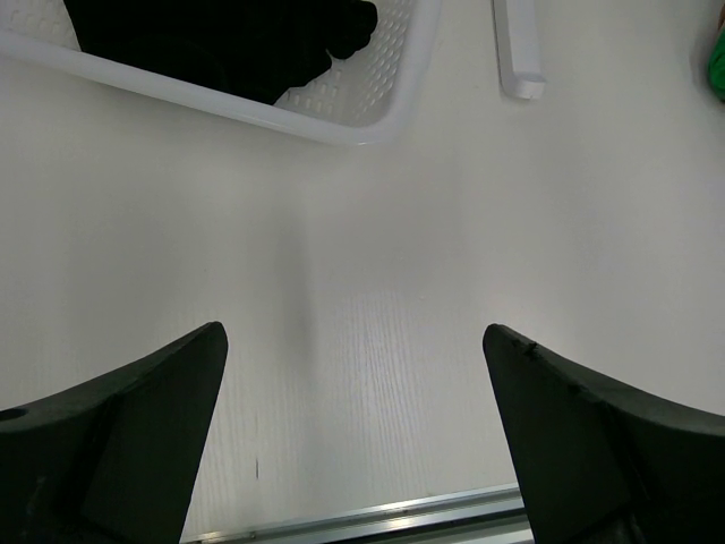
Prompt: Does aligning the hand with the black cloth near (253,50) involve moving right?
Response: no

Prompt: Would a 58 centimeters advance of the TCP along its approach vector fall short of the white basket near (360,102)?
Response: no

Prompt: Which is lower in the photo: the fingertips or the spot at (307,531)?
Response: In the photo, the spot at (307,531) appears lower than the fingertips.

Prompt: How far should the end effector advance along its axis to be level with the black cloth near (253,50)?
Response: I'd say 24.1 centimeters.

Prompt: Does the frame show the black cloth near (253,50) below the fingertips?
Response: No.

